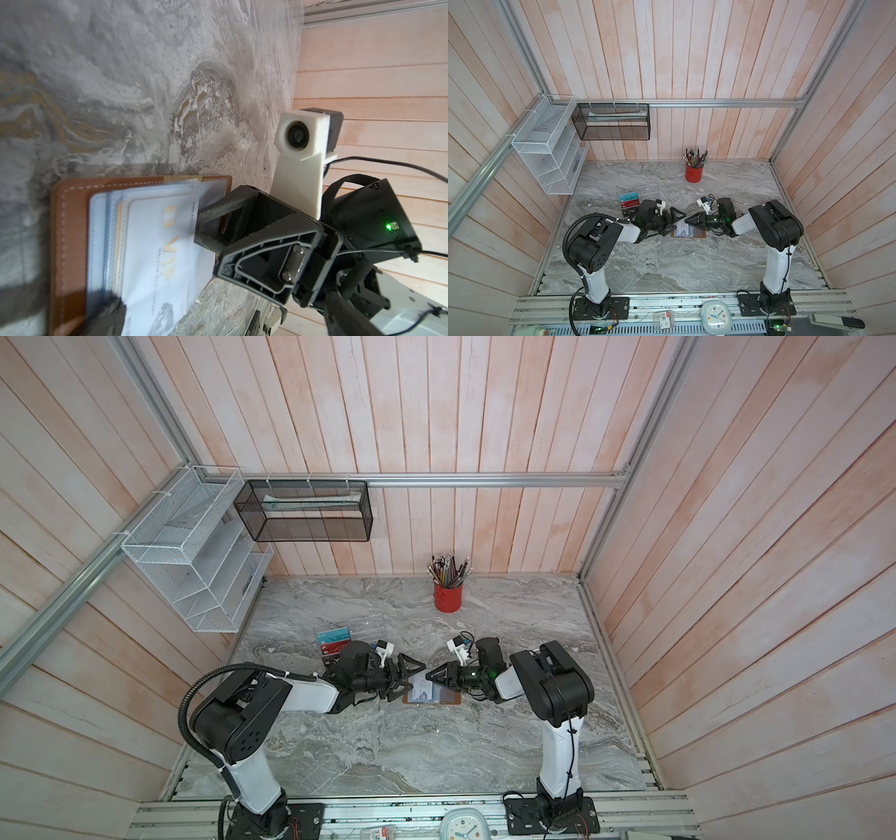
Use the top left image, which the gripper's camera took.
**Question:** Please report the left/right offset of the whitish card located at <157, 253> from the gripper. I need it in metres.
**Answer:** Left by 0.035 m

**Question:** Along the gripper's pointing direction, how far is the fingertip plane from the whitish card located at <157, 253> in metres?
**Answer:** Approx. 0.027 m

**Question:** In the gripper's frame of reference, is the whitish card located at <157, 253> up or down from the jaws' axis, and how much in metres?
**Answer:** Up by 0.006 m

